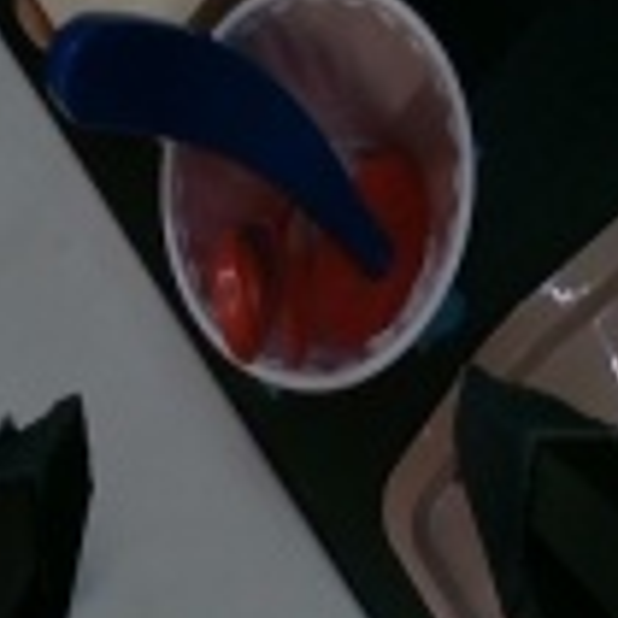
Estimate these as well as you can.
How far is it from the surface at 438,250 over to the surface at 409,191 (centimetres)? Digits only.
5.6
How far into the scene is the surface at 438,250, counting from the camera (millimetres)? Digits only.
308
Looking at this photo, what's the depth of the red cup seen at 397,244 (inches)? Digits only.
14.3
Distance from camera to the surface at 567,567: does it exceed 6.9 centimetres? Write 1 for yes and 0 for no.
1
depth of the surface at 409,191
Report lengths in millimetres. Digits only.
359
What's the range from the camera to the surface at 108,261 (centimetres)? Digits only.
41.1
